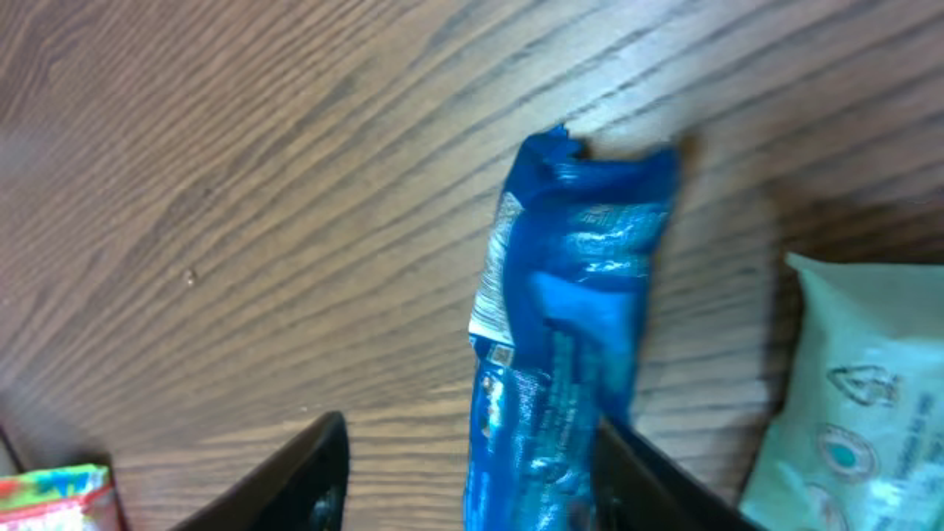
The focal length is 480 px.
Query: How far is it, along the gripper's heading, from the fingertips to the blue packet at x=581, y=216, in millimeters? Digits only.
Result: 36
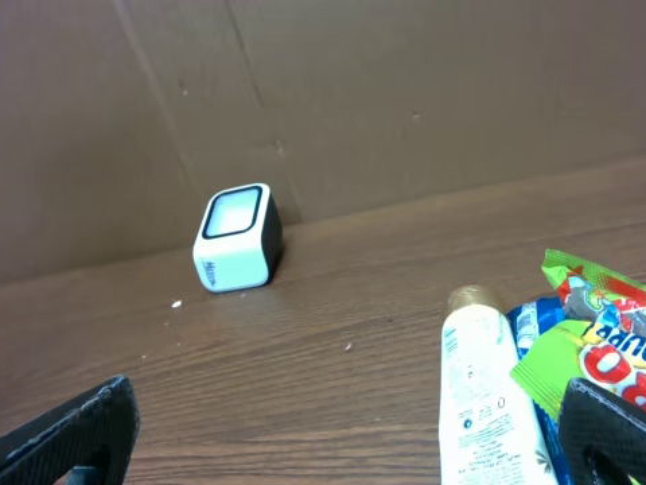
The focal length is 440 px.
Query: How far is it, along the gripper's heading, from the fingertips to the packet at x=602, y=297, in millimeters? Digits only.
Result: 161
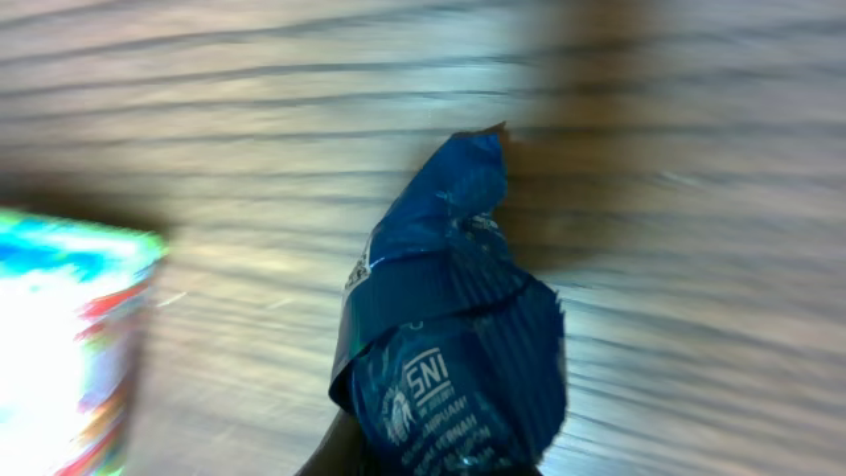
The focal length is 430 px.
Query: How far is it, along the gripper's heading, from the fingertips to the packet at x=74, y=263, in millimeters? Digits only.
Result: 25
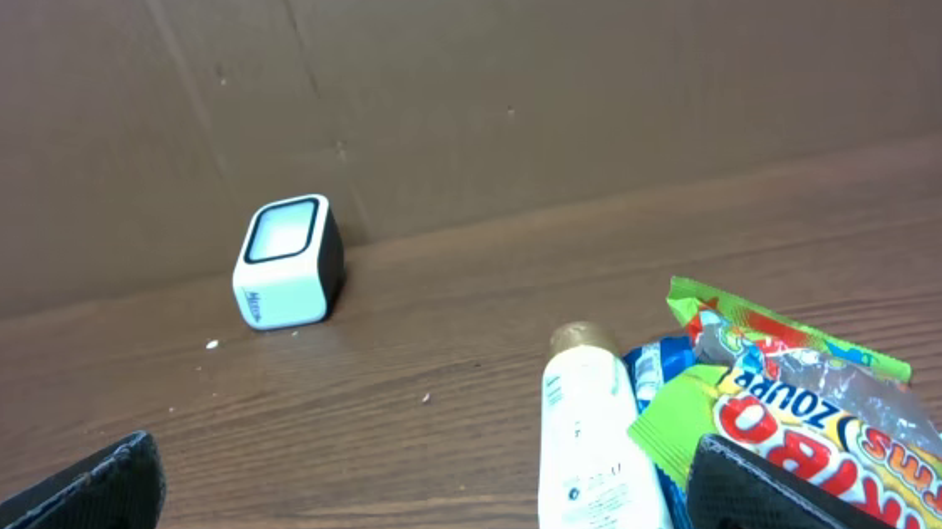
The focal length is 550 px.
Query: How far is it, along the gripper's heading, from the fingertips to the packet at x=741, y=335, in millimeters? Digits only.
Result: 160
